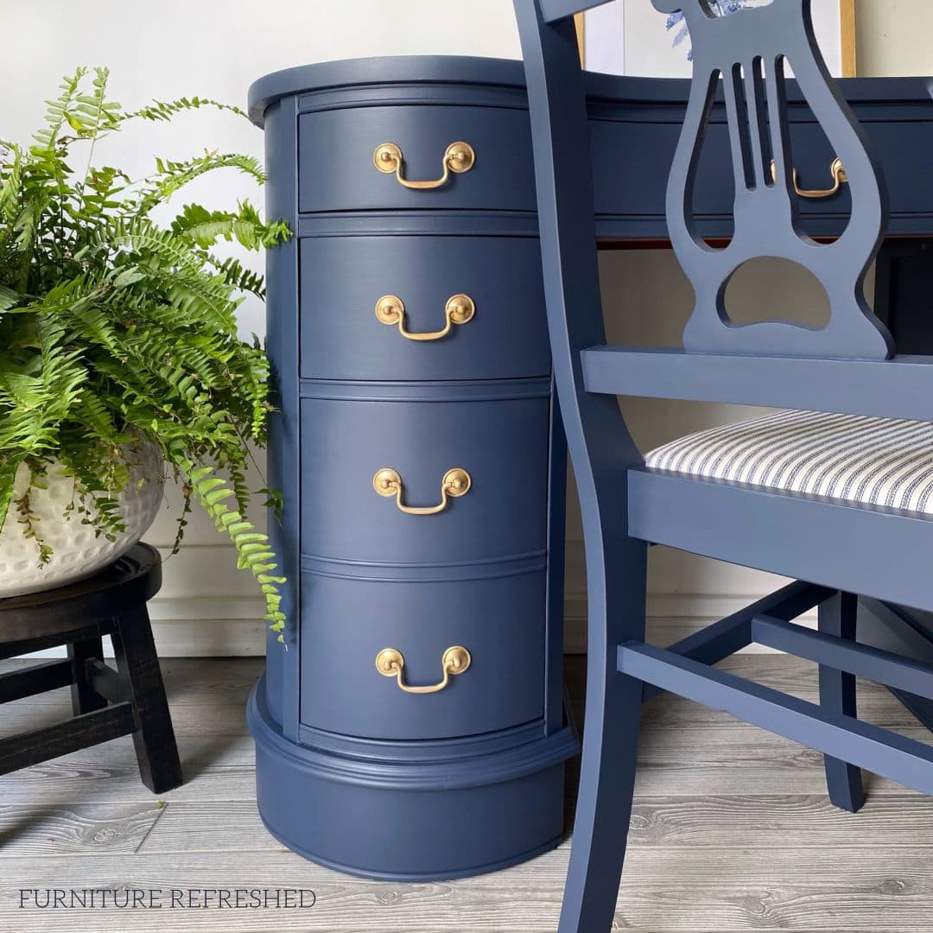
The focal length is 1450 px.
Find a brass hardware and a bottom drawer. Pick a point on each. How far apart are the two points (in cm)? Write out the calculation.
Brass hardware: at (396, 163), depth ≈ 134.6 cm
Bottom drawer: at (422, 650), depth ≈ 142.0 cm
Offset in the image plane ≈ 46.0 cm
Depth offset = 142.0 − 134.6 = 7.4 cm
Distance = √(offset in the image plane² + depth offset²) = √(46.0² + 7.4²) = 46.6 cm
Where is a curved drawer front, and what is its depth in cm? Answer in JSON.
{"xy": [421, 475], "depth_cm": 139.4}
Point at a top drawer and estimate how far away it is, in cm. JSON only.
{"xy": [422, 160], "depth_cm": 135.3}
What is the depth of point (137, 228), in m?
1.420
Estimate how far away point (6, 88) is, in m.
1.880
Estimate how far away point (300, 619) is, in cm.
146.0
